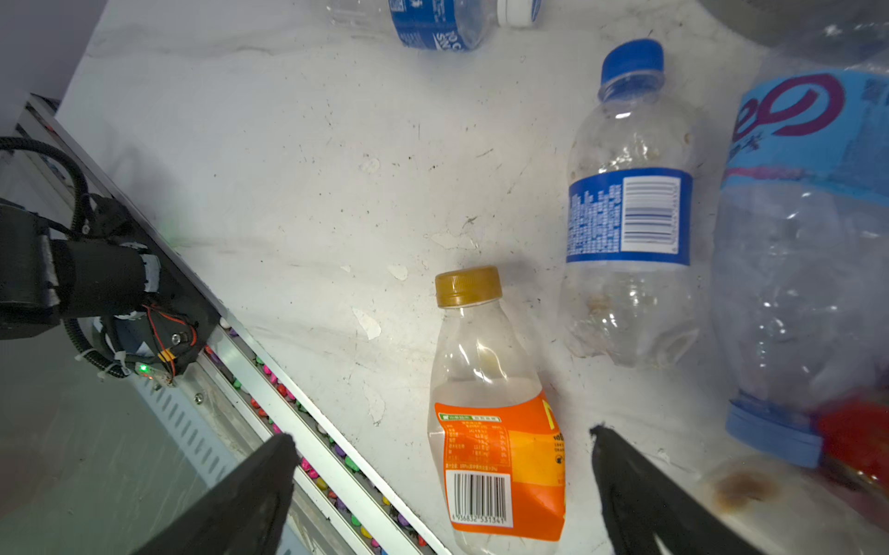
In this gripper-camera shot, is the orange-labelled bottle seen at column 496, row 433 positioned more than 7.8 centimetres from the fingertips, measured point to point?
(A) No
(B) Yes
Answer:
B
Which direction, right or left, would a robot push the orange-labelled bottle seen at column 496, row 433 to get it to the blue-capped bottle seen at column 630, row 211?
(A) left
(B) right
Answer:
B
Does moving the gripper forward 10 centimetres result in the fingertips stopping short of the blue-capped bottle seen at column 630, row 211?
(A) No
(B) Yes
Answer:
A
To get the orange-labelled bottle seen at column 496, row 433 onto the blue-capped bottle seen at column 630, row 211, is the required image direction down or up?
(A) up
(B) down
Answer:
A
